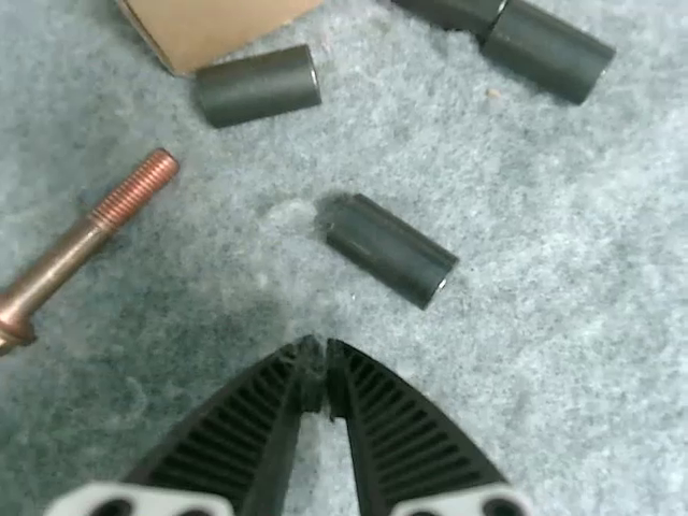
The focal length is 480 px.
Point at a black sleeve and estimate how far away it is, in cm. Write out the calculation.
Pixel: (387, 248)
Edge pixels: (367, 270), (401, 219)
Span in the image = √((401 − 367)² + (270 − 219)²) = 61 px
True span ≈ 1.7 cm
Depth = focal length × true span ÷ span in the image = 480 × 1.7 ÷ 61 = 13.4 cm
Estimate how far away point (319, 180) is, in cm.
14.9
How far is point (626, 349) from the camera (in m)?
0.136
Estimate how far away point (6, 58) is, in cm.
16.1
